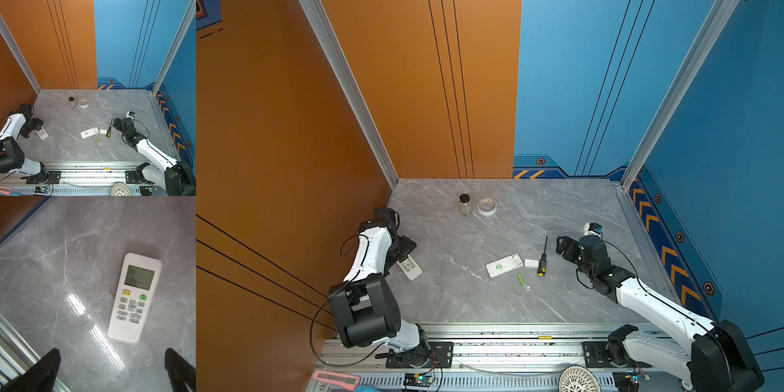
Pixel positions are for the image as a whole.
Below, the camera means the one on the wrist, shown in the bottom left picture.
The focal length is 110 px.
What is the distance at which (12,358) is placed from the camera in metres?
0.246

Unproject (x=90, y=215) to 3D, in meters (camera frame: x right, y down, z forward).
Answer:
(-0.009, -0.104, 0.156)

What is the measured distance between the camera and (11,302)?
21.1cm

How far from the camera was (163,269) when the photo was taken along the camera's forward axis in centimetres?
15.7

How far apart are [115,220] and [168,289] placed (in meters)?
0.126

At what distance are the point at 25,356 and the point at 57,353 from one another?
0.207 m

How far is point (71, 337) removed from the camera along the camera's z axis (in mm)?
211

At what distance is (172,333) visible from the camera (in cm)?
18.0

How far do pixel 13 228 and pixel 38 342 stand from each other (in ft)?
0.603

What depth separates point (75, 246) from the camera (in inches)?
6.71

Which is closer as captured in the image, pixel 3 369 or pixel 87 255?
pixel 87 255

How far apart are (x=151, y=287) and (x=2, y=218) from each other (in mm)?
234

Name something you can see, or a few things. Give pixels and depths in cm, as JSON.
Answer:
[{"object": "white remote", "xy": [134, 297], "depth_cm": 15.9}]

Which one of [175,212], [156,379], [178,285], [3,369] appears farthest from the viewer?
[3,369]

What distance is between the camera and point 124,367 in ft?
0.694

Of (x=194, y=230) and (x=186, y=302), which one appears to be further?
(x=186, y=302)

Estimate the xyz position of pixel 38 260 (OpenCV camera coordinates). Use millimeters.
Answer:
(-90, -49, 185)

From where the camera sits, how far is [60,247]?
0.573 ft
